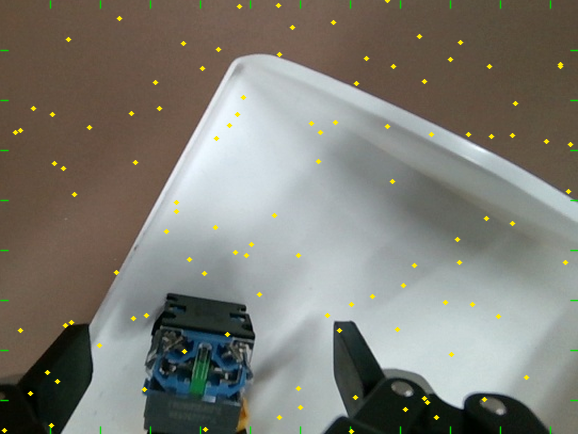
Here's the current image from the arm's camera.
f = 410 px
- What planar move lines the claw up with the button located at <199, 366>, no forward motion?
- left 3 millimeters; down 3 millimeters
